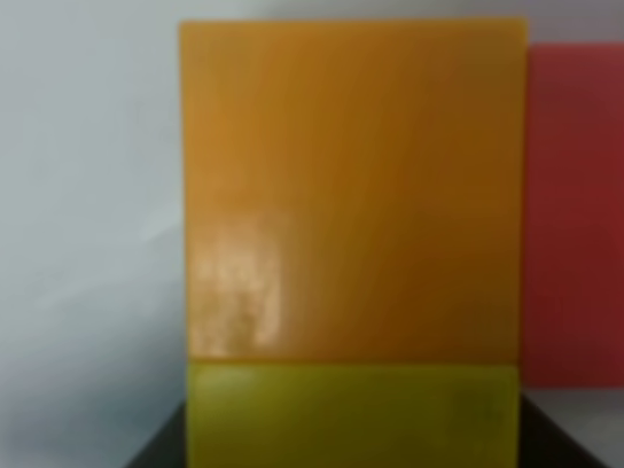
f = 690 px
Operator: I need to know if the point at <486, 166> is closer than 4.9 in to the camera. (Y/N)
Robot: Y.
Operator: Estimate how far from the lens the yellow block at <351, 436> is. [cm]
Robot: 9.7 cm.
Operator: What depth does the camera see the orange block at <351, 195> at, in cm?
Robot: 9.4 cm.
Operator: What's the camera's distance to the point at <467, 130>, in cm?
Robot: 9.1 cm.
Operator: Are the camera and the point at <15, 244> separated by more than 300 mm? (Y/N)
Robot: N.
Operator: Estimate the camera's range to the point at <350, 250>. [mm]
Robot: 94 mm.
